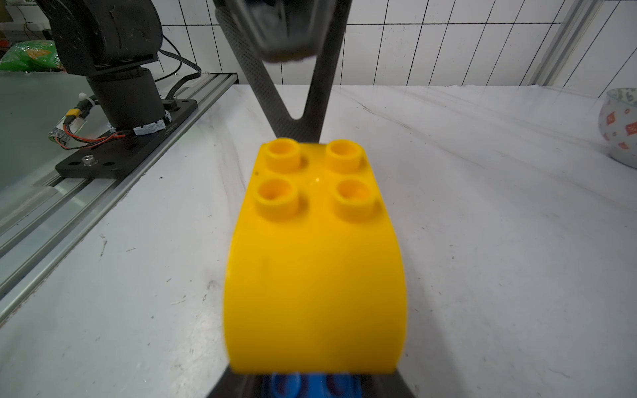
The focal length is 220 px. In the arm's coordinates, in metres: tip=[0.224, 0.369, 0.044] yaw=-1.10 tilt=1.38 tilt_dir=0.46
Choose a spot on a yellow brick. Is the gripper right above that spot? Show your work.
Yellow brick: at (317, 208)
Spot straight below the gripper: (310, 326)
Gap right in the picture ≈ -0.003 m
Gap up in the picture ≈ -0.005 m (measured in the arm's xy plane; from this camera angle, the point appears above the landing spot)
Picture right, in the arm's axes = (cos(yaw), sin(yaw)) = (cos(-1.10), sin(-1.10)) = (0.454, -0.891)
Picture up, in the arm's axes = (-sin(yaw), cos(yaw)) = (0.891, 0.454)
Move = gap right * picture right + gap up * picture up = -0.003 * (0.454, -0.891) + (-0.005) * (0.891, 0.454) = (-0.006, 0.000) m
Target = tip + move = (0.224, 0.369) + (-0.006, 0.000) = (0.218, 0.369) m
Length of the move = sqrt((-0.006)^2 + 0.000^2) = 0.006 m
Lined up (within 0.02 m)? 0.006 < 0.02, so yes
